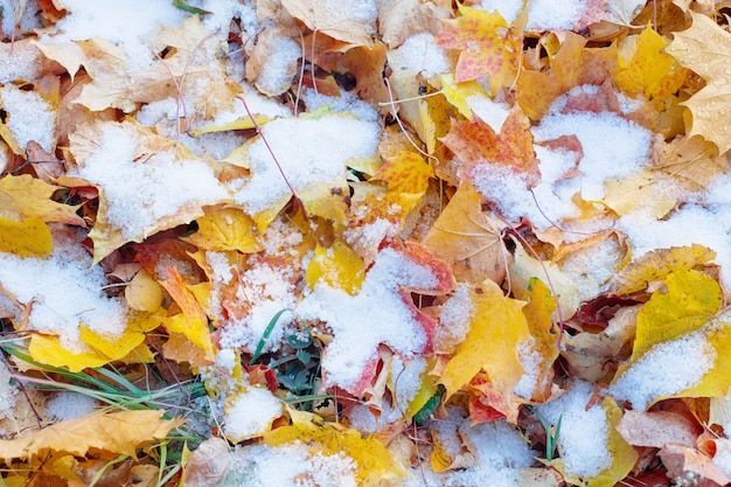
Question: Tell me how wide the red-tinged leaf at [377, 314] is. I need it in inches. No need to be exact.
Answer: 3 in

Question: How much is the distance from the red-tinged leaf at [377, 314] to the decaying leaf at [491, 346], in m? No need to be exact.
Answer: 0.07 m

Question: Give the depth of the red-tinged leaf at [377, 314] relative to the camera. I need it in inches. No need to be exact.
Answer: 23 in

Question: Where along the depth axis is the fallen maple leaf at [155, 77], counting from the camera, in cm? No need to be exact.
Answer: 62 cm

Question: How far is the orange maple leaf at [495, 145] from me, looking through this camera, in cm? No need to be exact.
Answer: 60 cm

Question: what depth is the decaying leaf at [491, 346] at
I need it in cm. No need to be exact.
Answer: 57 cm

